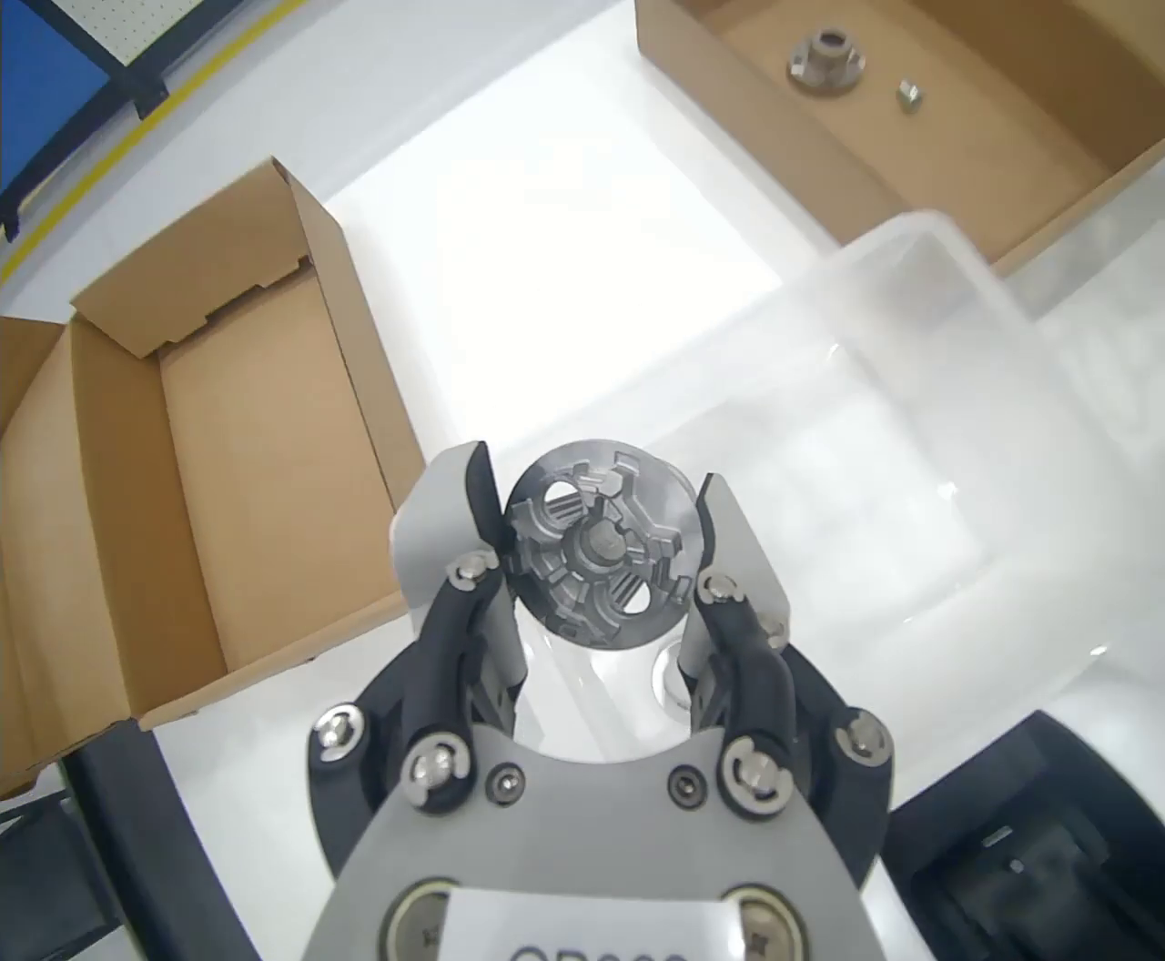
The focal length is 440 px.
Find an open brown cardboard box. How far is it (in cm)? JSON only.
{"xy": [266, 435], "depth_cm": 33.8}
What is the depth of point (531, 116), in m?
0.329
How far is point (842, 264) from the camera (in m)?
0.198
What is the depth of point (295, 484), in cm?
32.8
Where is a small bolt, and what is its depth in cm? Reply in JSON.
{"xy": [906, 95], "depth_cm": 26.9}
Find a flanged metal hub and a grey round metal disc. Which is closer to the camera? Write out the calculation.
Flanged metal hub: pixel (825, 58), depth ≈ 25.6 cm
Grey round metal disc: pixel (590, 565), depth ≈ 12.2 cm
Depths: 12.2 < 25.6
Answer: grey round metal disc
